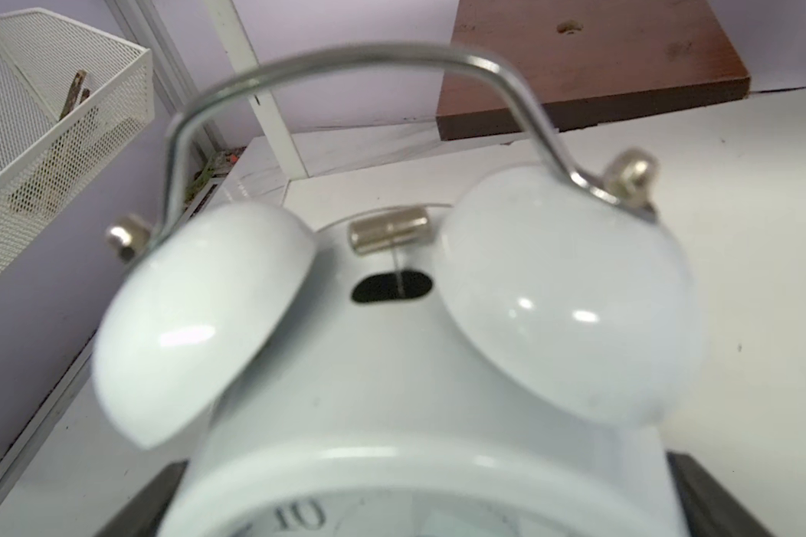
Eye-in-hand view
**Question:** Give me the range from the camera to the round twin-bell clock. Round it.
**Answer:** Roughly 6 cm from the viewpoint.

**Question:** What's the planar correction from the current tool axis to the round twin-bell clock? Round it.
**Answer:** 0 cm right and 4 cm up in the gripper's frame.

